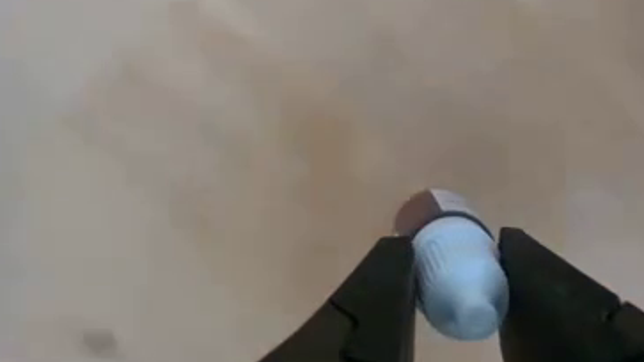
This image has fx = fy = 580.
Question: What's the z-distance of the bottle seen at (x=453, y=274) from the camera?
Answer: 8.9 centimeters

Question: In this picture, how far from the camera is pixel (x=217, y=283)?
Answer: 14.6 centimeters

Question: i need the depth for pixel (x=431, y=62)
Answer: 13.7 centimeters

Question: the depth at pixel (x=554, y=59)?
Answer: 13.5 centimeters

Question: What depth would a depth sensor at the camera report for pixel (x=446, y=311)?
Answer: 8.8 centimeters

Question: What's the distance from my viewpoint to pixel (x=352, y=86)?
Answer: 13.9 centimeters

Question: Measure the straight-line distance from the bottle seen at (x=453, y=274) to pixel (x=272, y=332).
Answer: 7.2 centimeters

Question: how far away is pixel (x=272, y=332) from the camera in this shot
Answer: 14.8 centimeters

